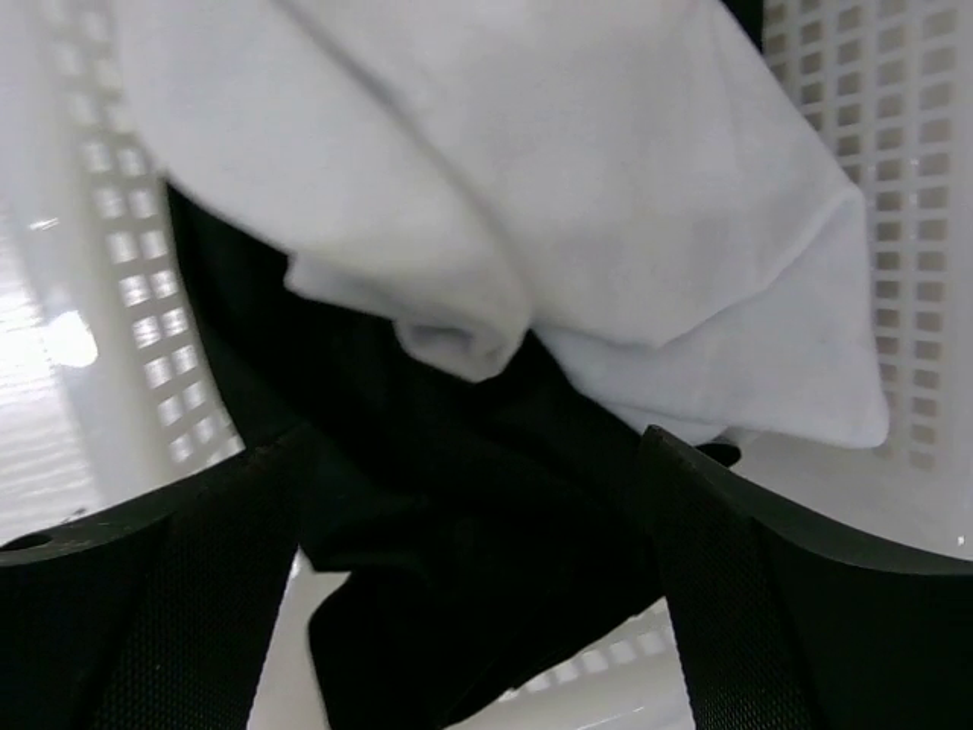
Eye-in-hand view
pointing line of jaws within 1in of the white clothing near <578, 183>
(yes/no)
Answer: No
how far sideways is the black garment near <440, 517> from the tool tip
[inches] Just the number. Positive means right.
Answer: -0.6
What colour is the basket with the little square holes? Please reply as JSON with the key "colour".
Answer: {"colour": "white"}
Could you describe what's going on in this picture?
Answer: A gripper with two dark fingers is poised over a plastic basket with rows of square holes in its sides. Inside the basket, a piece of white fabric lies loosely over a piece of black fabric.
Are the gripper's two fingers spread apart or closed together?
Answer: Spread apart
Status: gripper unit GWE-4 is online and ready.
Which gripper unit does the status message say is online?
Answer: GWE-4
